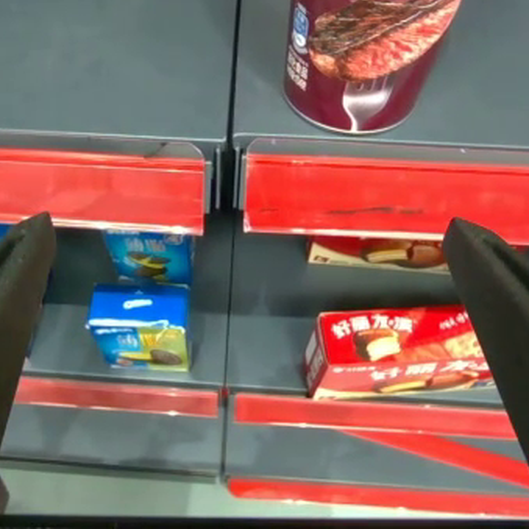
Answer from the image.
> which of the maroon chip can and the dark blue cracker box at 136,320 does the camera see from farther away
dark blue cracker box
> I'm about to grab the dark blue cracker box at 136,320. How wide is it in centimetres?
9.3
